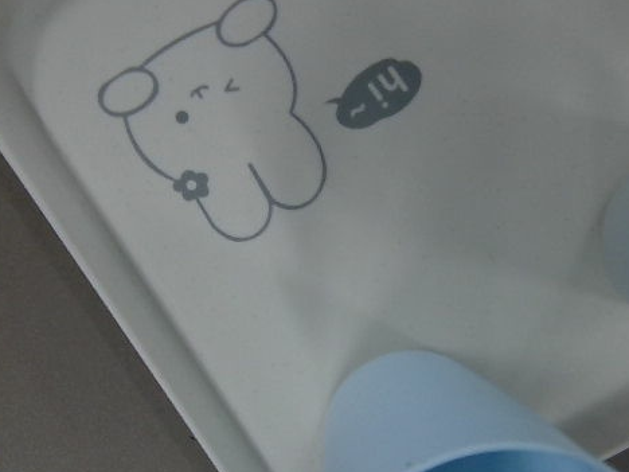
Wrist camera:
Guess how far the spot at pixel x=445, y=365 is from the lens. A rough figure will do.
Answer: 20 centimeters
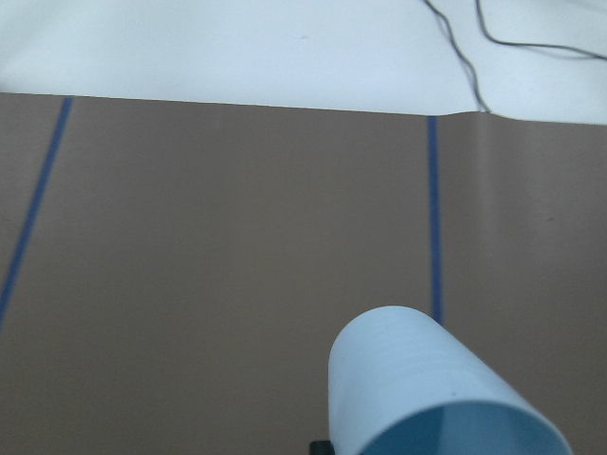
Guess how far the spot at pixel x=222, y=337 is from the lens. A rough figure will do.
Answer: 40 centimeters
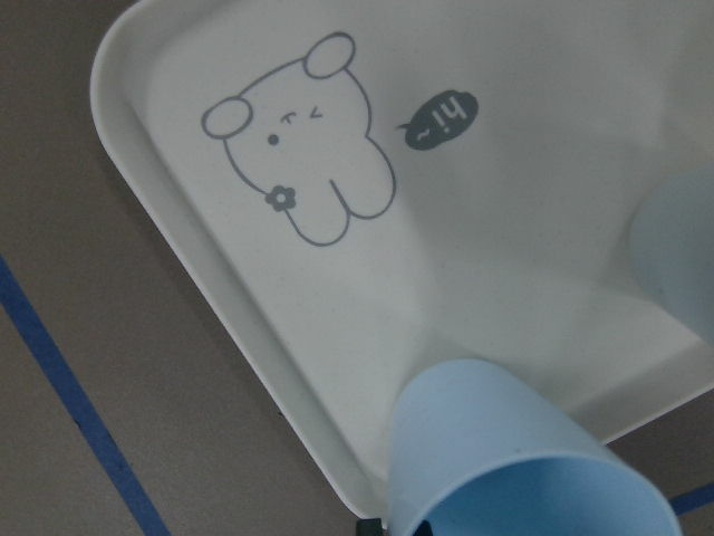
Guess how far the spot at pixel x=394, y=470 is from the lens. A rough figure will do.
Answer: 17 centimeters
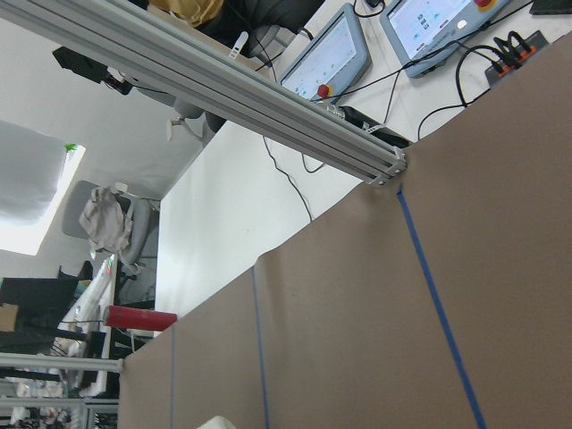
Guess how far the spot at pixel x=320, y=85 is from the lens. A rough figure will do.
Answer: 100 centimeters
